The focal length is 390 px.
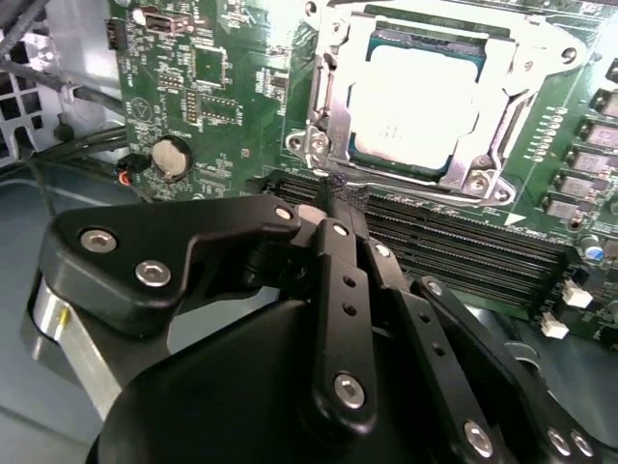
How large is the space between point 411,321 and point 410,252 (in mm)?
104

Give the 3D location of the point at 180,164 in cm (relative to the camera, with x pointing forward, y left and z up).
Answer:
(20.0, 6.6, 3.4)

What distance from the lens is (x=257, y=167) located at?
7.60 inches

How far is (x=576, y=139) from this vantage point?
143 millimetres

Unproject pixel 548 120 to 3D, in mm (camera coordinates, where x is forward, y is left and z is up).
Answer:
(143, -91, 41)

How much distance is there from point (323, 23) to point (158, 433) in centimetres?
14.4

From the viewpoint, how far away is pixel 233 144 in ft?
0.62

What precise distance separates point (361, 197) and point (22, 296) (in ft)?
0.51

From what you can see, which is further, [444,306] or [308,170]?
[308,170]

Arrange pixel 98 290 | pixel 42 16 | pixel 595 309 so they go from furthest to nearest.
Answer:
1. pixel 42 16
2. pixel 595 309
3. pixel 98 290

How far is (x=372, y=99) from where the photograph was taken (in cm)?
15.1

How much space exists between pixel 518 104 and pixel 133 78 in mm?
173

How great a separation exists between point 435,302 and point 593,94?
0.10m

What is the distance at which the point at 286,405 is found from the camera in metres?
0.06

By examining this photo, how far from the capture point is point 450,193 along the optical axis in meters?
0.17

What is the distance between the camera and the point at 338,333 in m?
0.07

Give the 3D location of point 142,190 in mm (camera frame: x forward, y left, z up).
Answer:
(221, 95, 23)

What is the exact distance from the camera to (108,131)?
8.74 inches

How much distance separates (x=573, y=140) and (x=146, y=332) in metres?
0.16

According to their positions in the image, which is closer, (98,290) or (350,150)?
(98,290)

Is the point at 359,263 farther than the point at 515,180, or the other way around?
the point at 515,180

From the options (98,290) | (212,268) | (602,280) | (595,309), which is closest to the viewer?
(98,290)

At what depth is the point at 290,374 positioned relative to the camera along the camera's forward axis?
7.0 centimetres
